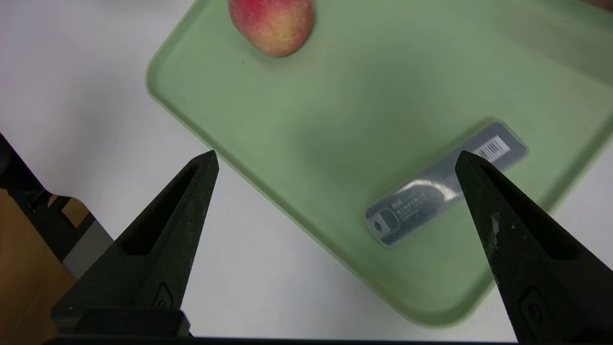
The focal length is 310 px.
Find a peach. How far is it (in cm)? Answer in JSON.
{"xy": [273, 22], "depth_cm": 25.1}
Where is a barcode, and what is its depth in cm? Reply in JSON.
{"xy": [492, 150], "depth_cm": 22.4}
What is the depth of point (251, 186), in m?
0.288
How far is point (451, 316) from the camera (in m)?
0.226
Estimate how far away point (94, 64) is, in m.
0.375
